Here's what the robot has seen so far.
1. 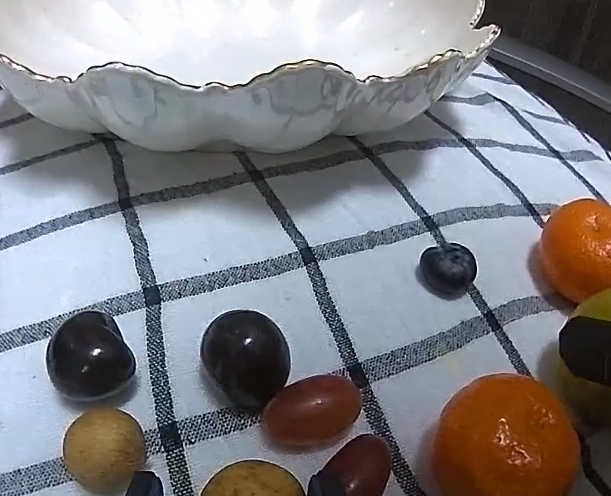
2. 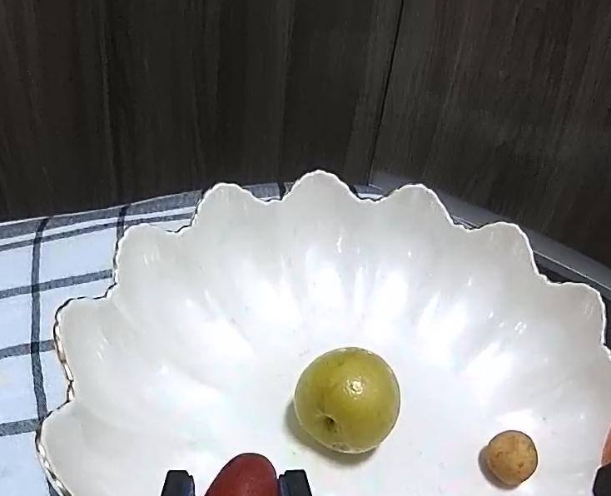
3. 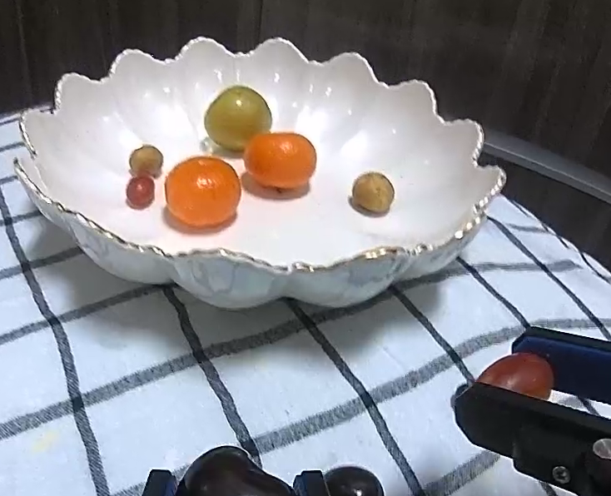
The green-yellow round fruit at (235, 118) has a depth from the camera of 0.347 m.
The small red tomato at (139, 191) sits 0.300 m from the camera.
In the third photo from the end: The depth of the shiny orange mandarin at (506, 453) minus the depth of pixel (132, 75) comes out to -0.041 m.
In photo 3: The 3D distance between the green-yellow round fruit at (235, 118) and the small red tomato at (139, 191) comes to 0.090 m.
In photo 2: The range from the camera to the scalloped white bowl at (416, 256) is 0.311 m.
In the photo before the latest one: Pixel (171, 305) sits 0.254 m from the camera.
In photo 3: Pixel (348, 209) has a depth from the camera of 0.333 m.
